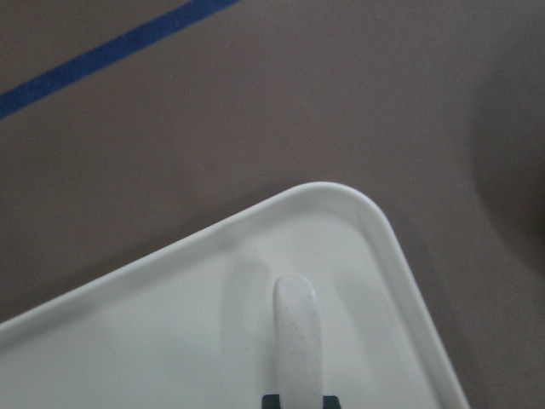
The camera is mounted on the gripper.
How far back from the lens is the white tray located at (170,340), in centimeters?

Roughly 17.7 cm

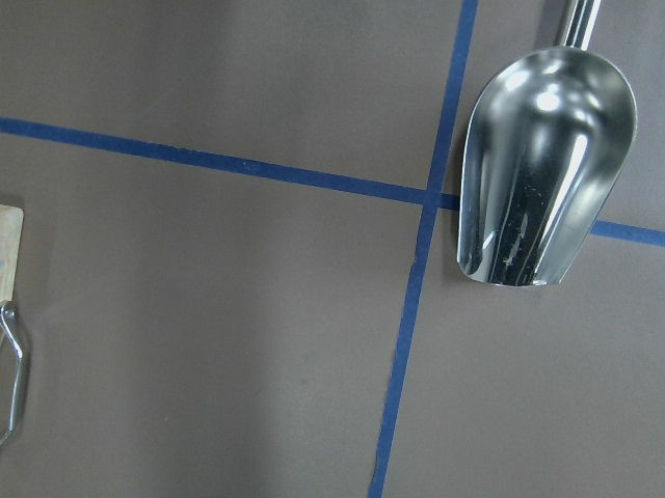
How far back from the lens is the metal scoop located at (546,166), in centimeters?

Roughly 28.5 cm

